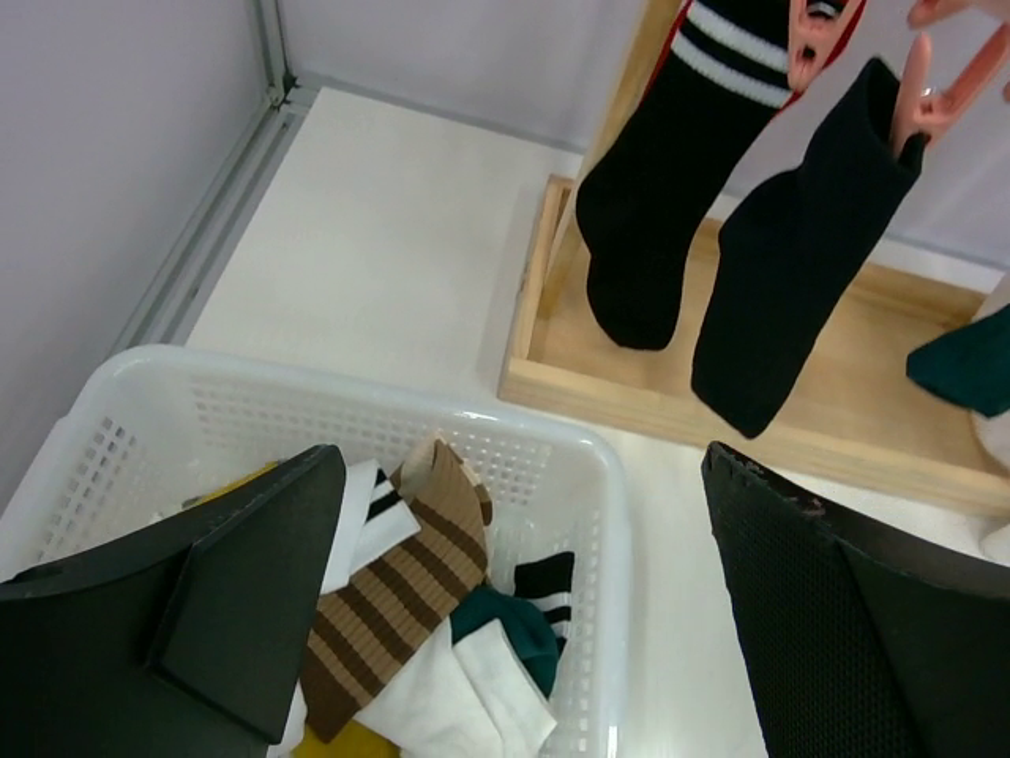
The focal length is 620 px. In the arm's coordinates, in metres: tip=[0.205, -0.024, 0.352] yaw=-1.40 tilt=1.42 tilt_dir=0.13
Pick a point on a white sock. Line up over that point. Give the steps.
White sock: pixel (507, 690)
Going straight down, the gripper lands at: (429, 641)
Offset right in the picture ≈ 0.050 m
Offset up in the picture ≈ -0.028 m
Picture right, in the arm's axes = (cos(yaw), sin(yaw)) = (cos(-1.40), sin(-1.40)) = (0.170, -0.985)
Picture up, in the arm's axes = (-sin(yaw), cos(yaw)) = (0.985, 0.170)
Move = offset right × picture right + offset up × picture up = 0.050 × (0.170, -0.985) + (-0.028) × (0.985, 0.170) = (-0.019, -0.054) m
Goal = tip + move = (0.205, -0.024) + (-0.019, -0.054) = (0.186, -0.078) m
Length of the move = √((-0.019)² + (-0.054)²) = 0.057 m
Lined up before the move (within 0.02 m)? 0.057 ≥ 0.02, so no
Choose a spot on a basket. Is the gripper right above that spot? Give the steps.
Basket: pixel (166, 425)
Going straight down, the gripper lands at: (429, 641)
Offset right in the picture ≈ -0.192 m
Offset up in the picture ≈ 0.132 m
Picture right, in the arm's axes = (cos(yaw), sin(yaw)) = (cos(-1.40), sin(-1.40)) = (0.170, -0.985)
Picture up, in the arm's axes = (-sin(yaw), cos(yaw)) = (0.985, 0.170)
Move = offset right × picture right + offset up × picture up = -0.192 × (0.170, -0.985) + 0.132 × (0.985, 0.170) = (0.097, 0.212) m
Goal = tip + move = (0.205, -0.024) + (0.097, 0.212) = (0.302, 0.188) m
Length of the move = √(0.097² + 0.212²) = 0.233 m
Lined up (within 0.02 m)? 0.233 ≥ 0.02, so no
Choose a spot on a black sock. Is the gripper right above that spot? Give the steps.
Black sock: pixel (720, 86)
Going straight down, the gripper lands at: (429, 641)
Offset right in the picture ≈ 0.117 m
Offset up in the picture ≈ 0.240 m
Picture right, in the arm's axes = (cos(yaw), sin(yaw)) = (cos(-1.40), sin(-1.40)) = (0.170, -0.985)
Picture up, in the arm's axes = (-sin(yaw), cos(yaw)) = (0.985, 0.170)
Move = offset right × picture right + offset up × picture up = 0.117 × (0.170, -0.985) + 0.240 × (0.985, 0.170) = (0.256, -0.074) m
Goal = tip + move = (0.205, -0.024) + (0.256, -0.074) = (0.461, -0.098) m
Length of the move = √(0.256² + (-0.074)²) = 0.266 m
Lined up (within 0.02 m)? 0.266 ≥ 0.02, so no
